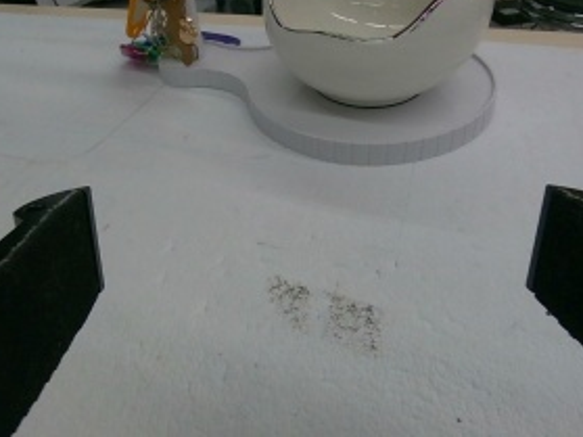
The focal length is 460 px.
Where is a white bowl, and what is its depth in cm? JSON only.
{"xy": [377, 7], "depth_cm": 31.6}
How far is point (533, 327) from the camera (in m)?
0.179
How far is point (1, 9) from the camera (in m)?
0.597
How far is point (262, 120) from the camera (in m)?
0.295
